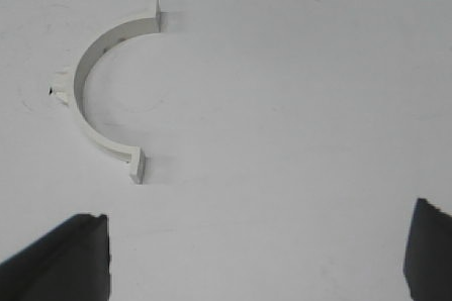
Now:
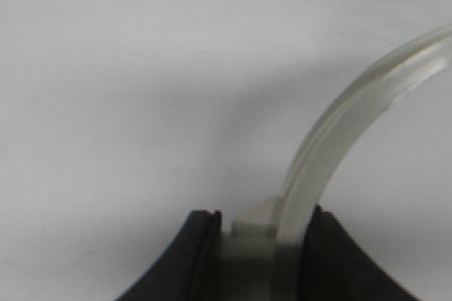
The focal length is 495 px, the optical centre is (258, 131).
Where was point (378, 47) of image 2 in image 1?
[310, 2]
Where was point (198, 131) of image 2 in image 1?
[213, 42]
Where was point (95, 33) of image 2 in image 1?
[160, 1]
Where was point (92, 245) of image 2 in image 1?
[154, 98]
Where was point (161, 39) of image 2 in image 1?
[193, 2]
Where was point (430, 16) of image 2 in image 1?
out of view
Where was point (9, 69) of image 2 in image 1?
[117, 17]
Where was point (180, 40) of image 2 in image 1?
[203, 2]
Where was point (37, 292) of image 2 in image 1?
[123, 121]
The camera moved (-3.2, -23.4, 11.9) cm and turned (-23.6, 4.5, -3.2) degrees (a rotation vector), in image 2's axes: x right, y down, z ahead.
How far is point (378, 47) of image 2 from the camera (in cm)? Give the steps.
In image 1: (310, 2)
Lens distortion: small
Without the rotation = (310, 2) rotated by (23.6, -4.5, 3.2) degrees = (293, -254)
Disparity in y = -254 - 47 = -301 px
Pixels from centre = -254 - 131 = -385 px
Depth = (focal length × move down - pixels from centre × move ahead) / disparity = (495 × (-23.4) - (-385) × 11.9) / (-301) = (-11583 - (-4581.5)) / (-301) = -7001.5 / (-301) = 23.3 cm
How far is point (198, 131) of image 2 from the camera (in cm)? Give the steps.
In image 1: (213, 42)
Lens distortion: small
Without the rotation = (213, 42) rotated by (23.6, -4.5, 3.2) degrees = (173, -207)
Disparity in y = -207 - 131 = -338 px
Pixels from centre = -207 - 131 = -338 px
Depth = (focal length × move down - pixels from centre × move ahead) / disparity = (495 × (-23.4) - (-338) × 11.9) / (-338) = (-11583 - (-4022.2)) / (-338) = -7560.8 / (-338) = 22.4 cm
